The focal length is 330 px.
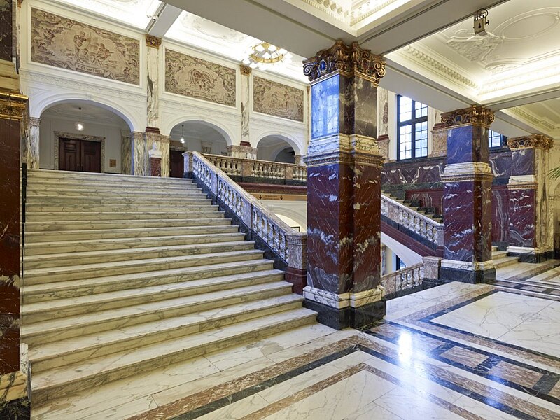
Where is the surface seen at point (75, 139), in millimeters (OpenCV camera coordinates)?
(-9384, -3224, 14992)

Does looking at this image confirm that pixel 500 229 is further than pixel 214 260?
Yes

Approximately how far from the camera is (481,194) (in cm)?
712

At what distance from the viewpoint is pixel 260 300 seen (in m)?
4.80

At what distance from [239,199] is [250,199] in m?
0.53

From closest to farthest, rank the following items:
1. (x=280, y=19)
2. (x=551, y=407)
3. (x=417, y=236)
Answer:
(x=551, y=407) < (x=280, y=19) < (x=417, y=236)

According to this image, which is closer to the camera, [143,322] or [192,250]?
[143,322]

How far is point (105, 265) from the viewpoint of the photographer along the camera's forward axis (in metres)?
4.66

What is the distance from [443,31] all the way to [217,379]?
212 inches

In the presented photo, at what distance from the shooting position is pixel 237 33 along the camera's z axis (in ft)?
44.2

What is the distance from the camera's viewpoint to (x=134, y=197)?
302 inches

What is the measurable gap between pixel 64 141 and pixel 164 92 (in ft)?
18.7

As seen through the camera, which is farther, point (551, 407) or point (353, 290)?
point (353, 290)

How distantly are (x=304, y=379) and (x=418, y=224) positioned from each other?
7095mm

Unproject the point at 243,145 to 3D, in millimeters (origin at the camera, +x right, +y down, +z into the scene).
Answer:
(-1674, -2949, 14898)

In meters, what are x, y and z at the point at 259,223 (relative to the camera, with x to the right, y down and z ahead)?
(-0.40, 0.27, 6.41)

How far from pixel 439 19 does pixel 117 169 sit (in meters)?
15.5

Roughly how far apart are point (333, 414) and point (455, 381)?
133cm

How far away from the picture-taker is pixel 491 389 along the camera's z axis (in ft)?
9.67

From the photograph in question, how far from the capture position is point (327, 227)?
452 cm

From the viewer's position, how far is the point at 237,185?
7391mm

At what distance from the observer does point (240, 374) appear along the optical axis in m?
3.20

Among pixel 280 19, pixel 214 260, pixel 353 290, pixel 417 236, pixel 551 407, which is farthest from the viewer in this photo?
pixel 417 236
